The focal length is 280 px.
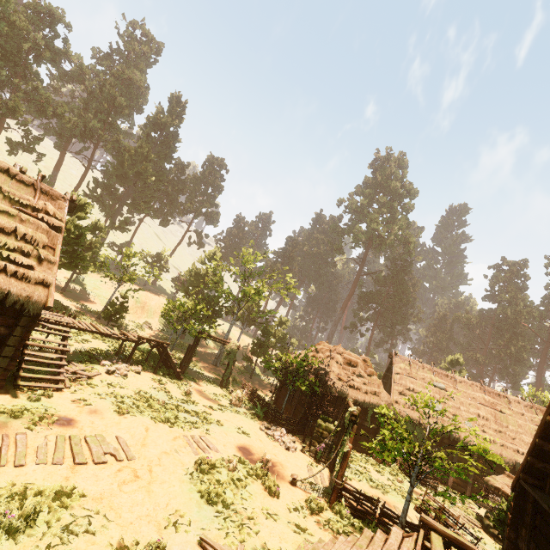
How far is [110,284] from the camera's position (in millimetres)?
39438

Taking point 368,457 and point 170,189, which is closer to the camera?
point 368,457

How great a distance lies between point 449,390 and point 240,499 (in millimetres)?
21084

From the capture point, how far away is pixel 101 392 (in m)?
12.4

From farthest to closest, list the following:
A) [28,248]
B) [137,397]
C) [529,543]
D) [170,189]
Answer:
[170,189]
[137,397]
[28,248]
[529,543]

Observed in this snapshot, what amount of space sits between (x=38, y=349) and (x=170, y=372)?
760 centimetres

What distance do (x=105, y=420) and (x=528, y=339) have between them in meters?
66.8

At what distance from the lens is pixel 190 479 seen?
29.0 ft

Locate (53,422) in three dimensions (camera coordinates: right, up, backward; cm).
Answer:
(-739, -492, -918)

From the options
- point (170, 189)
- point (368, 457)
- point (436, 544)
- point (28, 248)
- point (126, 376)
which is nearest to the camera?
point (436, 544)

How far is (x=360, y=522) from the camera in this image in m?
10.2

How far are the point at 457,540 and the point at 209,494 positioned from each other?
6.65 metres

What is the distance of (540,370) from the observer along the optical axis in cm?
4822

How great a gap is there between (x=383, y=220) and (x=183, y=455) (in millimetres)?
58984

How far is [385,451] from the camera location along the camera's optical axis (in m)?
8.33

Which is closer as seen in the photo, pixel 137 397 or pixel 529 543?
pixel 529 543

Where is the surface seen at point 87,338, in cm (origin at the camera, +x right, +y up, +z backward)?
(-1283, -432, -1880)

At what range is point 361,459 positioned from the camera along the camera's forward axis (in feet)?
58.0

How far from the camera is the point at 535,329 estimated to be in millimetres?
54000

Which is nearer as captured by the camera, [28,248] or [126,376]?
[28,248]

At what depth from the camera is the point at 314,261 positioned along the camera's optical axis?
6775 cm

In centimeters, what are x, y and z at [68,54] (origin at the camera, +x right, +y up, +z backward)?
(-2987, 3186, -3975)

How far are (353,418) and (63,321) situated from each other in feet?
46.8
